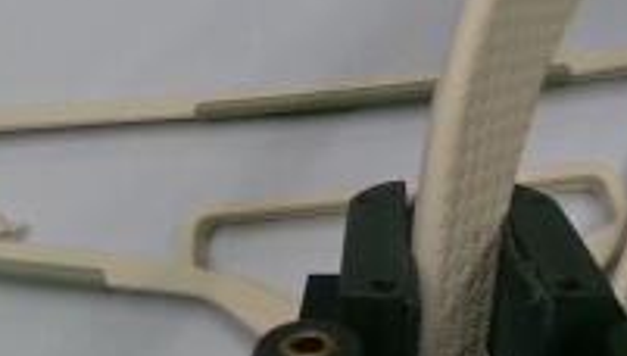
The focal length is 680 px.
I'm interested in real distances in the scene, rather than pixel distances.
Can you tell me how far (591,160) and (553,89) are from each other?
3.9 cm

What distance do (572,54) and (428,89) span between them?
6.3 centimetres

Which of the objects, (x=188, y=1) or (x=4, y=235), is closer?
(x=4, y=235)

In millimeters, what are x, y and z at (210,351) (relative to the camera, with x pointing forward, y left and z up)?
(218, 32, -55)

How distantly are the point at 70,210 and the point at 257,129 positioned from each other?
7.5cm

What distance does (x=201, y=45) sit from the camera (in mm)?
305

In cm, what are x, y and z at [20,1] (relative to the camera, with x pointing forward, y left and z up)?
(33.5, 13.7, 8.3)

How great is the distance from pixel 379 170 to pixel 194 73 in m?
0.094

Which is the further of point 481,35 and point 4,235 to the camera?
point 4,235

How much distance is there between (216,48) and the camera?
0.996ft

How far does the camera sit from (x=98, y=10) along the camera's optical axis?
1.069 ft

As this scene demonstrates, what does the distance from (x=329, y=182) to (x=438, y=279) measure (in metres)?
0.170

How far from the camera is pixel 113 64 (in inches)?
11.92

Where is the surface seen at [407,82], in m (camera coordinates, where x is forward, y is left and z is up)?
(0.272, -0.038, 0.038)

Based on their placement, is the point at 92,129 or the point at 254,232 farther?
the point at 92,129

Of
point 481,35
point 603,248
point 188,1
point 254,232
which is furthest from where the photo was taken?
point 188,1

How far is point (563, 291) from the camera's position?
7.2cm

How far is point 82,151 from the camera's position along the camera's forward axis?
0.274m

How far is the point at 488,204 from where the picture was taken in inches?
3.54

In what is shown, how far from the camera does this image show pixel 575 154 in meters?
0.250

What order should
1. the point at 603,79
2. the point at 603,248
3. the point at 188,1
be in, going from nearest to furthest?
the point at 603,248, the point at 603,79, the point at 188,1

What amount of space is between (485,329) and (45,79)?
0.259m

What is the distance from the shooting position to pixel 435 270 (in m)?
0.084
